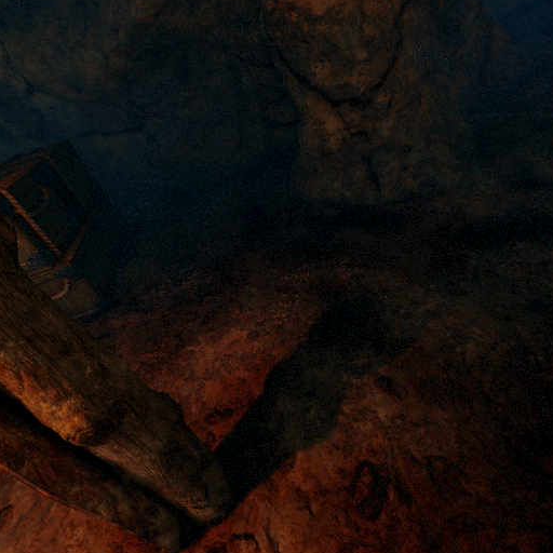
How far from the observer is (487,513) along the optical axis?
6.16 feet

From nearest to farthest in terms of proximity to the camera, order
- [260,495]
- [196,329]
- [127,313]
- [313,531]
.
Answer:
[313,531], [260,495], [196,329], [127,313]

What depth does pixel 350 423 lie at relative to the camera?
238 cm

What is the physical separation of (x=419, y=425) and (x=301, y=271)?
189cm

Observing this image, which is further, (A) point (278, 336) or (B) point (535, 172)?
(B) point (535, 172)

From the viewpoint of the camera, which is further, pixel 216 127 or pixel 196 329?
pixel 216 127

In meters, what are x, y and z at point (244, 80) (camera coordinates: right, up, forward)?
(-0.52, 3.20, 5.53)

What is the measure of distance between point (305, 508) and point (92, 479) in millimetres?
1244

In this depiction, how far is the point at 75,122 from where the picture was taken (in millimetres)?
6861

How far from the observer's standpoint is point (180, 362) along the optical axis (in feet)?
11.0

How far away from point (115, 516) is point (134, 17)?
6.14 metres

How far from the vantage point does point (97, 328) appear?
415cm

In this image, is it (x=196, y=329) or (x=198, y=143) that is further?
(x=198, y=143)

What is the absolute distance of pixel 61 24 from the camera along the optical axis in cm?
541

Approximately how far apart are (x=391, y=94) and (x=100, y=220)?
13.7 feet

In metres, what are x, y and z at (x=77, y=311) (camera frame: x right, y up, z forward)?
(-2.52, -0.44, 4.37)

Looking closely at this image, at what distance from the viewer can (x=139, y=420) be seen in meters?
1.60

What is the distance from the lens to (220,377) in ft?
10.0

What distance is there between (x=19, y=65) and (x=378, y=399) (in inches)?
294

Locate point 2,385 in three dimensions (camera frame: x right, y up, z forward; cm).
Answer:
(-96, -38, 121)

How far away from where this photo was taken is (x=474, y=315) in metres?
2.76

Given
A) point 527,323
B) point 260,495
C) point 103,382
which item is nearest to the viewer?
point 103,382

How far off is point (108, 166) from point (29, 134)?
5.61 feet
